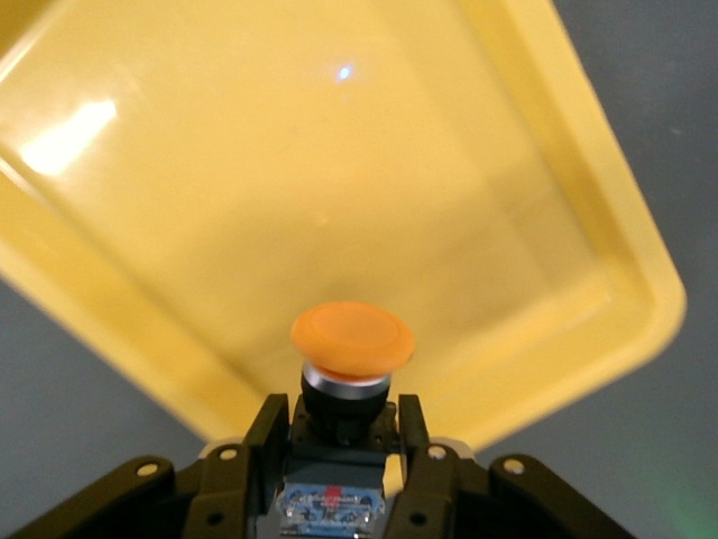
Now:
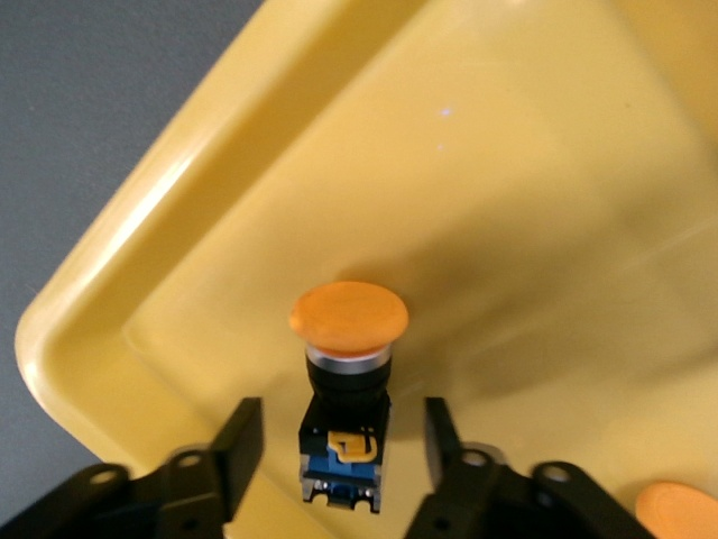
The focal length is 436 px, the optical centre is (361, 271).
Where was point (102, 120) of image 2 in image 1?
out of view
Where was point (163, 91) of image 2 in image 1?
out of view
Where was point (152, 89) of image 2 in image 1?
out of view
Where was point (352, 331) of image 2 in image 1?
moved
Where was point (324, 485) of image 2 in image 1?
moved
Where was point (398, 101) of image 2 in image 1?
out of view
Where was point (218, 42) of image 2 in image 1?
out of view
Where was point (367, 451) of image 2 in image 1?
moved
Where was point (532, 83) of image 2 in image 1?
out of view
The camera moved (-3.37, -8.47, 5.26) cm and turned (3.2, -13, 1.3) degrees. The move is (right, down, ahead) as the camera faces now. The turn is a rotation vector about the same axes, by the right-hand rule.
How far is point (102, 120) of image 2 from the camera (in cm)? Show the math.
Match in image 1: out of view, so can't triangulate
Depth by eye: about 15.4 cm
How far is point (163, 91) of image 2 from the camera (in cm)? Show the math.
Match in image 1: out of view, so can't triangulate
Depth by eye: about 14.6 cm
